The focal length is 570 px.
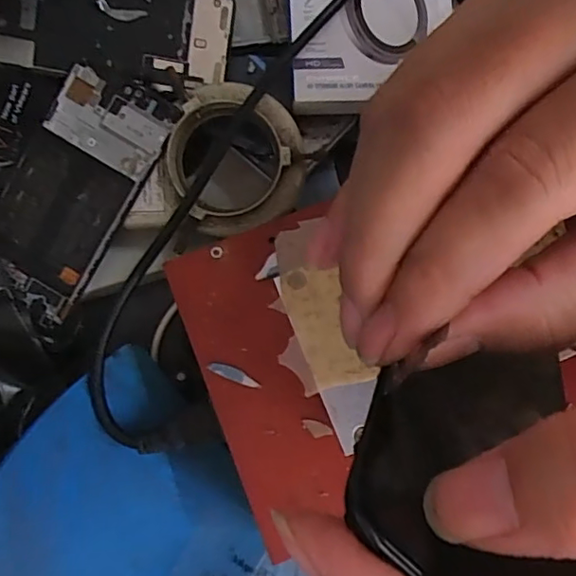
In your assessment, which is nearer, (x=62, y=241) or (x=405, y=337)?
(x=405, y=337)

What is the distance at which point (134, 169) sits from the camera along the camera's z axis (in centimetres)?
34.0

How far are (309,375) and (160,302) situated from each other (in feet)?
0.563

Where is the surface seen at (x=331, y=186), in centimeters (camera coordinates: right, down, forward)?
(3.0, -7.1, 39.3)

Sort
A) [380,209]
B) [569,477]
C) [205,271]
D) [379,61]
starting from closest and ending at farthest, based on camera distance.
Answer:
[569,477] < [380,209] < [205,271] < [379,61]

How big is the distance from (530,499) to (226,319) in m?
0.214

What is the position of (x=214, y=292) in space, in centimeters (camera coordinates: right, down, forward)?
(-3.9, 0.2, 30.1)

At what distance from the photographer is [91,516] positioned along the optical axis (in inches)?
11.89

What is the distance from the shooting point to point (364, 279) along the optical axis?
130mm

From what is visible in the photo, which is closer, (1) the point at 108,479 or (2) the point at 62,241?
(1) the point at 108,479

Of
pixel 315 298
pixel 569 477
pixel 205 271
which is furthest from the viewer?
pixel 205 271

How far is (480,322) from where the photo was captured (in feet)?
0.412

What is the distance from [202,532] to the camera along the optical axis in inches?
13.06

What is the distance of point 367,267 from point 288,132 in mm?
231

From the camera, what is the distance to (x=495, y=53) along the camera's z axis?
0.356 ft

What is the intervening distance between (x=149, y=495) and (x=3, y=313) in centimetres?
13.7

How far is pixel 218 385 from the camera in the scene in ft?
0.966

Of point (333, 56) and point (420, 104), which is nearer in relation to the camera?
point (420, 104)

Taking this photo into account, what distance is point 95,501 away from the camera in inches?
12.04

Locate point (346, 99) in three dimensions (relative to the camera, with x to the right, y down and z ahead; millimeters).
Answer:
(36, -118, 349)

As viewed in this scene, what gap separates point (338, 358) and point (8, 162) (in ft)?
0.802

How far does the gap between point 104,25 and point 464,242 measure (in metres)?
0.320

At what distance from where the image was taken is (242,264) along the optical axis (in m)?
0.303
